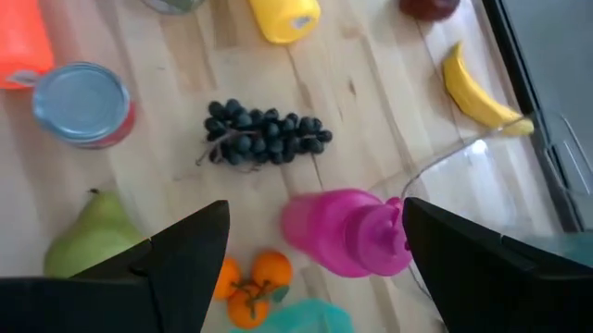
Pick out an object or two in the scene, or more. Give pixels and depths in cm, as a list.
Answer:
- pear (88, 245): 25.3 cm
- pink bottle (343, 231): 21.7 cm

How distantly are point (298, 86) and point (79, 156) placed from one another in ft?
0.858

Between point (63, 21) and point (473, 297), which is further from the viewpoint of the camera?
point (63, 21)

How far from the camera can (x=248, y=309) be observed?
312 millimetres

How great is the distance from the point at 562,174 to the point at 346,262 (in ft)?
1.523

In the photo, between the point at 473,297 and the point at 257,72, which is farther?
the point at 257,72

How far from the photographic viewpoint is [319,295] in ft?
1.218

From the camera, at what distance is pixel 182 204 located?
0.342 m

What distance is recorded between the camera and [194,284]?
7.7 centimetres

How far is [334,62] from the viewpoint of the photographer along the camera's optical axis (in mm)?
406

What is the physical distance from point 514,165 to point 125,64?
0.556 meters

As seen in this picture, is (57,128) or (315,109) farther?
(315,109)

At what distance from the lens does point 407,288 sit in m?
0.394

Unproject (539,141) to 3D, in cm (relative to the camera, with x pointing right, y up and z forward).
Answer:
(38.5, 3.7, 47.1)

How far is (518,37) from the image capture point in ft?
1.569

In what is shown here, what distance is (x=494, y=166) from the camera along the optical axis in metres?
0.450

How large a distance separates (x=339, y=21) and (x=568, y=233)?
473mm

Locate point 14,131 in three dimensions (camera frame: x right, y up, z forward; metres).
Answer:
(-0.288, 0.034, 0.307)
